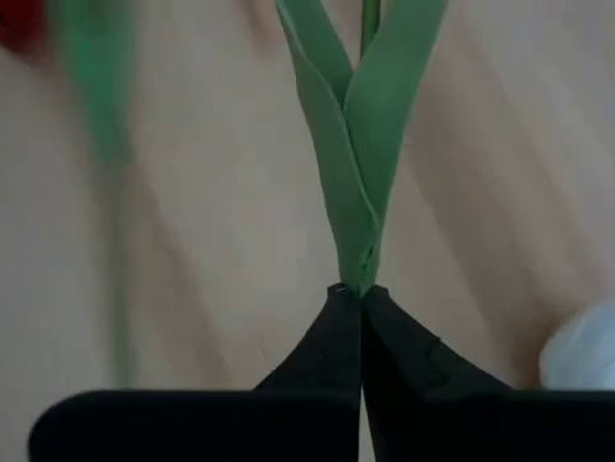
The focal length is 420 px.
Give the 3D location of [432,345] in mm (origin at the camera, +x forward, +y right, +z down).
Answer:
(71, 22, 20)

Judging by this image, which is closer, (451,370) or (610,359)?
(451,370)

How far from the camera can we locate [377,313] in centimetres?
8.5

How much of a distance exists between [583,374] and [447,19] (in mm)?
160

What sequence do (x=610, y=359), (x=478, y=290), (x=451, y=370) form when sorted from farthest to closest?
(x=478, y=290)
(x=610, y=359)
(x=451, y=370)

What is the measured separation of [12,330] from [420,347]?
18.3 cm

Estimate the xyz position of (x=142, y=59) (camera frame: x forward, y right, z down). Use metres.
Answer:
(0.195, -0.077, -0.080)

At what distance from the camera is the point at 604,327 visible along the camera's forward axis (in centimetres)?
14.7

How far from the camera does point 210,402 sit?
34 millimetres

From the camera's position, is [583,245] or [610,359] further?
[583,245]

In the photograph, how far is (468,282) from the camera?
0.172 metres

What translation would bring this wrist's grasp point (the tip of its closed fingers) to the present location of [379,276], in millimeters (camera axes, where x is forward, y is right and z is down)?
(65, 17, 0)

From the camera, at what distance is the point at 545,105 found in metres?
0.181

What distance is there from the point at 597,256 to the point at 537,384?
2.35 inches

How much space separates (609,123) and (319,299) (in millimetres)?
149

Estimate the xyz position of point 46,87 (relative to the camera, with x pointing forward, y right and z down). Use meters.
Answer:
(0.196, -0.122, -0.067)

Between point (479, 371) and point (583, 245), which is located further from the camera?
point (583, 245)

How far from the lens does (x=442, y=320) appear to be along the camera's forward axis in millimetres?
170

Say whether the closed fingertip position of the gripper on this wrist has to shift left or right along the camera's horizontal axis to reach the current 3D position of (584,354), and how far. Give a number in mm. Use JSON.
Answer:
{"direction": "right", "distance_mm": 87}

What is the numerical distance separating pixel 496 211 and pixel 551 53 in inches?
3.11

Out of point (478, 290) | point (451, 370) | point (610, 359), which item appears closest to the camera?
point (451, 370)

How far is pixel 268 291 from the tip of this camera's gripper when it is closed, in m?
0.074

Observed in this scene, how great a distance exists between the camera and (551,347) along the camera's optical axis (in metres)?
0.155

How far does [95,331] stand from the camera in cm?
17.7

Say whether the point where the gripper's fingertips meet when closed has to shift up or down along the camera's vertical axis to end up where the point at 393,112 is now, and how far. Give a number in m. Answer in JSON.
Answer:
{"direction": "up", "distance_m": 0.051}

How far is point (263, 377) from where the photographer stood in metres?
0.171

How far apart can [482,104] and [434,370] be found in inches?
6.09
